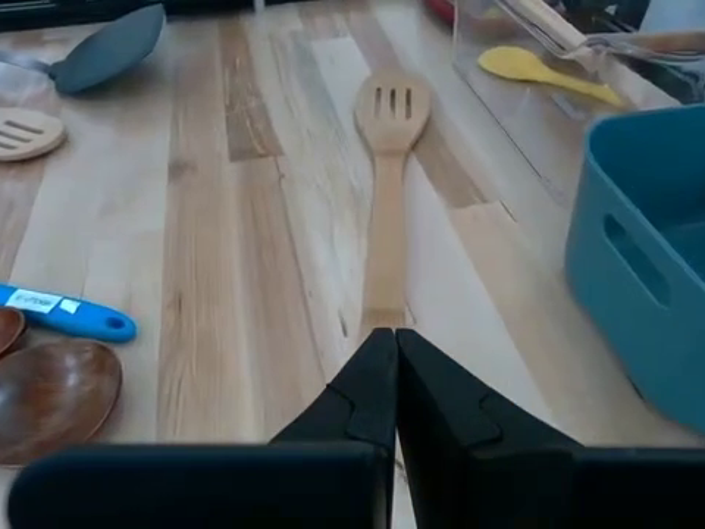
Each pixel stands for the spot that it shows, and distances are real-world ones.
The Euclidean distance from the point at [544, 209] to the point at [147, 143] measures 11 in.
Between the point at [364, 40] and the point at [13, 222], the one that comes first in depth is the point at [13, 222].
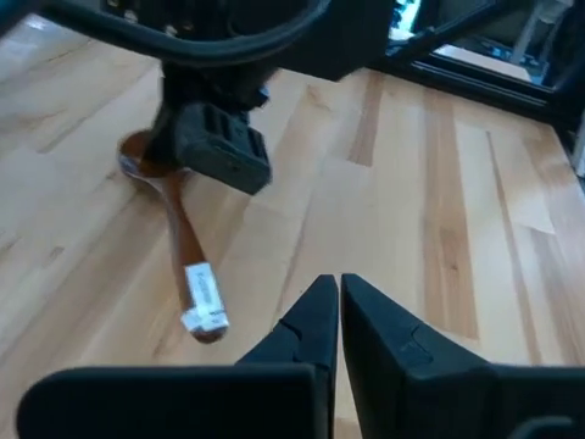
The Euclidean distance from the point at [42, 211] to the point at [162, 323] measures 5 in.
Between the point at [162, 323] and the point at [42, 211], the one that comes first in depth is the point at [162, 323].
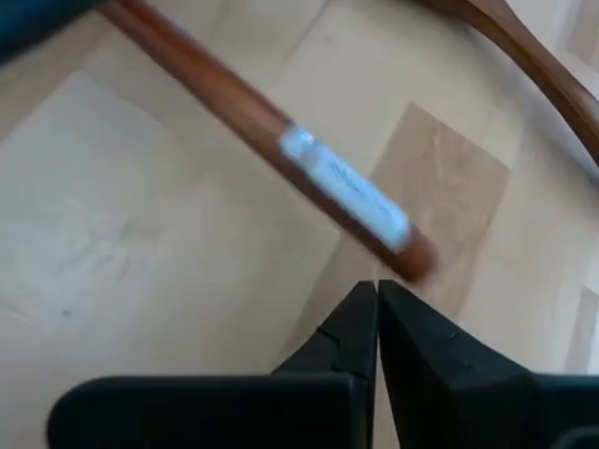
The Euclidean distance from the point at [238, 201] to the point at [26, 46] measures 3 in.
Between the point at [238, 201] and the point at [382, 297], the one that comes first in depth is the point at [382, 297].
